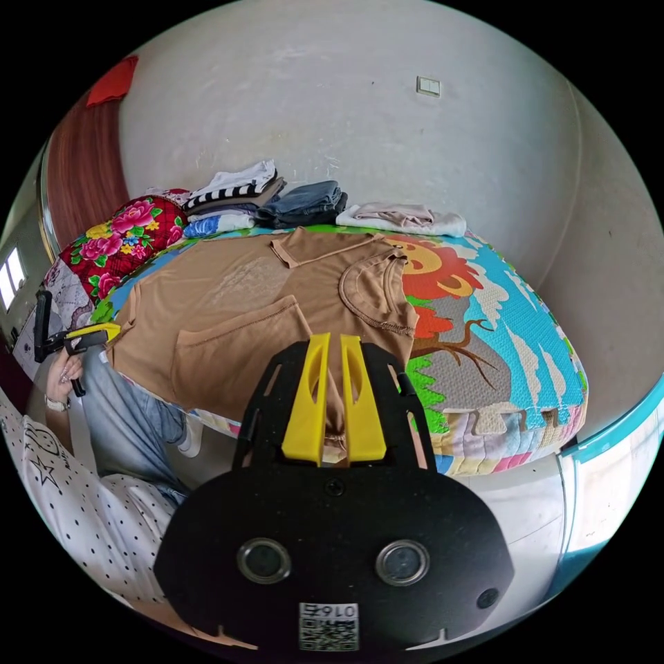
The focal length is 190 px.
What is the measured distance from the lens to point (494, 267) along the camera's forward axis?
20.96 inches

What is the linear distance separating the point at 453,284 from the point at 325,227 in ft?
2.07

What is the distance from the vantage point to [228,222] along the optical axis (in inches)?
34.57

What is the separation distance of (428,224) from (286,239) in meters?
0.62

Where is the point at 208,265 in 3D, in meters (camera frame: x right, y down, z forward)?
(-0.486, -0.281, 0.622)

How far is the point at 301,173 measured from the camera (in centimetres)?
100.1

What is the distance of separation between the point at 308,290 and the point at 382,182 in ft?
3.60

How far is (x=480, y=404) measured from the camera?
23.5 cm

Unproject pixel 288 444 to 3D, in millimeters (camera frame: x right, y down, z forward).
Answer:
(-16, 37, 61)

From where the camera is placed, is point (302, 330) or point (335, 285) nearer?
point (302, 330)

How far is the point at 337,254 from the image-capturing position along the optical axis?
58.5cm

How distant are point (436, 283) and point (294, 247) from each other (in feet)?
1.63

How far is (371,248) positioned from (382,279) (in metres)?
0.21

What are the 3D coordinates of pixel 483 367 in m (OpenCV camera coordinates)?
(0.258, 0.050, 0.276)

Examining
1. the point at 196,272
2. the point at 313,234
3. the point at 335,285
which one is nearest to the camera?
the point at 335,285

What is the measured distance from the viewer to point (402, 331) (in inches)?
12.93

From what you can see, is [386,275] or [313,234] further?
[313,234]

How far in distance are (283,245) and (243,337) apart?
487mm

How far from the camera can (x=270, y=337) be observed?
1.136 feet

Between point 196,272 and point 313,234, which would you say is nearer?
point 196,272

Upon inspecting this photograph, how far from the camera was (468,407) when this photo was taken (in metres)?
0.24

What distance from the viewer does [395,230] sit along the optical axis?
764 millimetres

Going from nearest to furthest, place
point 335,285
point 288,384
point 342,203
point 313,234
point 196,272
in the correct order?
point 288,384 → point 335,285 → point 196,272 → point 313,234 → point 342,203
